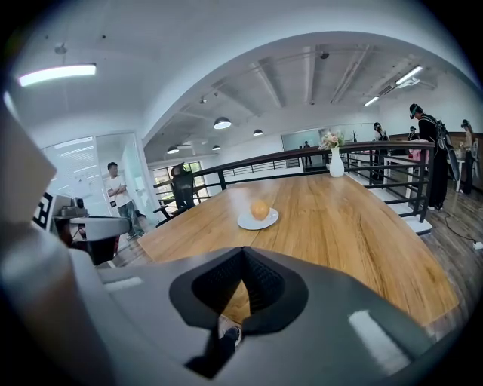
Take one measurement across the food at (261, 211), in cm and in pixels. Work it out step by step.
Actual size ≈ 6.8 cm
Endpoints: (251, 203), (267, 216)
Size in the image = √((267 − 251)² + (216 − 203)²) = 21 px
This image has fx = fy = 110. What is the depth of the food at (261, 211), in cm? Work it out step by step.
Depth = focal length × actual size / size in the image = 110 × 6.8 / 21 = 35.6 cm
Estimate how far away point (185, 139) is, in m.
5.25
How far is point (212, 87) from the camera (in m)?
2.50
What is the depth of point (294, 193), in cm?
57.4
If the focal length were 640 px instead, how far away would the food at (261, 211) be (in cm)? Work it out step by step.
Depth = focal length × actual size / size in the image = 640 × 6.8 / 21 = 207.2 cm
